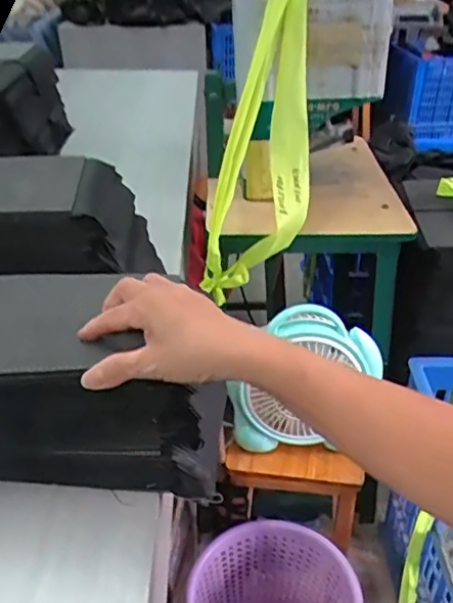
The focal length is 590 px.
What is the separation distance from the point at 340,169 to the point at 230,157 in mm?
314

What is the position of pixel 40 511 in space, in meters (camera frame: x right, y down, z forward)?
(-0.163, 0.184, 0.517)

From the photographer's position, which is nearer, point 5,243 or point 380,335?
point 5,243

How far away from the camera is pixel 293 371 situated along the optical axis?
404mm

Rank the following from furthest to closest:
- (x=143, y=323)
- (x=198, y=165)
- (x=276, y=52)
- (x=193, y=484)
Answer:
(x=198, y=165) → (x=276, y=52) → (x=193, y=484) → (x=143, y=323)

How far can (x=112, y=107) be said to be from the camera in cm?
142.8

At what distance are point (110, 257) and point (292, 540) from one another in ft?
2.059

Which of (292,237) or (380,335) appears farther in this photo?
(380,335)

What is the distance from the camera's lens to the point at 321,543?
3.189 feet

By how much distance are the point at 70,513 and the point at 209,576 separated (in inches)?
22.95

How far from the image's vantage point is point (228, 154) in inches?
35.99

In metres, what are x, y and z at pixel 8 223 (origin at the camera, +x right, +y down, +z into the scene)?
(-0.225, -0.080, 0.631)

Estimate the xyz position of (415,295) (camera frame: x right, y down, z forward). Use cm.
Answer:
(37.1, -1.1, 115.0)

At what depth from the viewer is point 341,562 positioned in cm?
95.0

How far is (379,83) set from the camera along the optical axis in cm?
94.2

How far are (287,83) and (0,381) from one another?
2.035ft

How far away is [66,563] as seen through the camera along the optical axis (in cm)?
47.4

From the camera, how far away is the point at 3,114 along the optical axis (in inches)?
41.75

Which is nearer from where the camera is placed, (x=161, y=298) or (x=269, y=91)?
(x=161, y=298)

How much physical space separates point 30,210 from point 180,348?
11.55 inches

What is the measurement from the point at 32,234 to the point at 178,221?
0.394 meters

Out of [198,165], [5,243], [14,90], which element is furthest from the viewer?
[198,165]

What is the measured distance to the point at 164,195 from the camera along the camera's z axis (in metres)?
1.126
